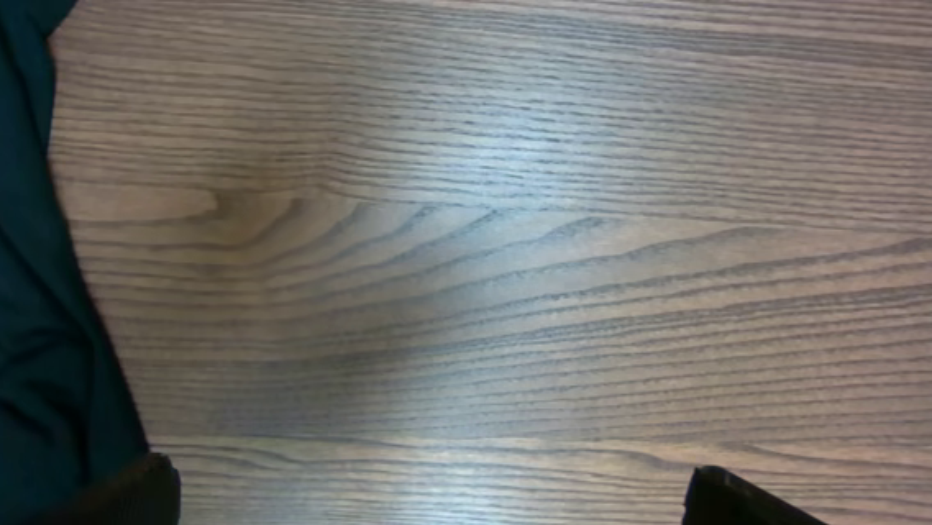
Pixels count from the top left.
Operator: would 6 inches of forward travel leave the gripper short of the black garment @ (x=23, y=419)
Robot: no
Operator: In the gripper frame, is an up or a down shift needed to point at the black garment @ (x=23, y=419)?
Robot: In the gripper frame, pointing straight at the black garment @ (x=23, y=419) requires the gripper to move down.
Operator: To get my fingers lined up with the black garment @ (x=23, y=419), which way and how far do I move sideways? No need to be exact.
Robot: Laterally, the black garment @ (x=23, y=419) lies away from the gripper tips by 8 inches to the left.
